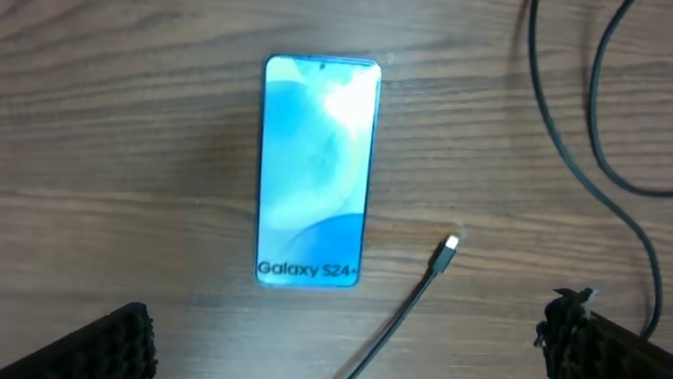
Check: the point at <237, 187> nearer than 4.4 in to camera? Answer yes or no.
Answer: No.
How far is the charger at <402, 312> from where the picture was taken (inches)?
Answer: 11.7
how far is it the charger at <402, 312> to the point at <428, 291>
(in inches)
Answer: 1.0
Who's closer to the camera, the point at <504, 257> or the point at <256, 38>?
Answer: point at <256, 38>
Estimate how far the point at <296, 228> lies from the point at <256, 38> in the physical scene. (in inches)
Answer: 5.0
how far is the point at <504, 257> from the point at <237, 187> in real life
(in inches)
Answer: 8.2
